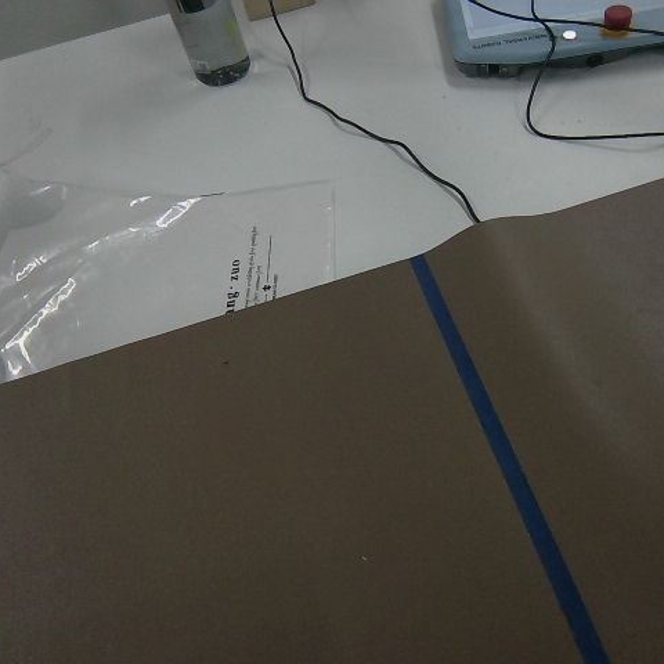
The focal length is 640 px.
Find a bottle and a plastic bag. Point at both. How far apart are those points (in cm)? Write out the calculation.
Bottle: pixel (206, 24), depth ≈ 71.6 cm
Plastic bag: pixel (80, 270), depth ≈ 57.4 cm
Difference across the image ≈ 29.7 cm
Depth difference = 71.6 - 57.4 = 14.2 cm
Distance = sqrt(difference across the image^2 + depth difference^2) = sqrt(29.7^2 + 14.2^2) = 32.9 cm
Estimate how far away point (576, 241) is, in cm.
41.4
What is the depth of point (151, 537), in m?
0.330
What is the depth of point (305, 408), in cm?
36.4
